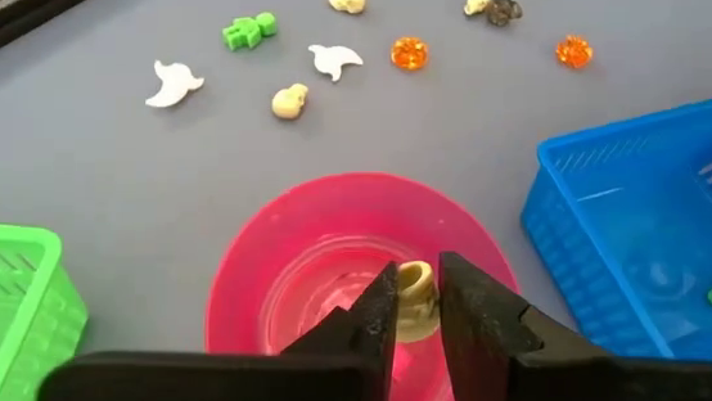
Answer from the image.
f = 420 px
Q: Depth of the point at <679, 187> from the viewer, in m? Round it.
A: Somewhere near 0.25 m.
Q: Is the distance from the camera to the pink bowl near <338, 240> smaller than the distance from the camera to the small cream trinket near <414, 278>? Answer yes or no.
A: no
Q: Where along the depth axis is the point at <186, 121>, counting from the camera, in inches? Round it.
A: Around 9 in.
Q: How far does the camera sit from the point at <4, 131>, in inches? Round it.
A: About 9 in.
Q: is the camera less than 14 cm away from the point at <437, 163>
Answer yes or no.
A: no
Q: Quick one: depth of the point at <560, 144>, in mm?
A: That's 185 mm.
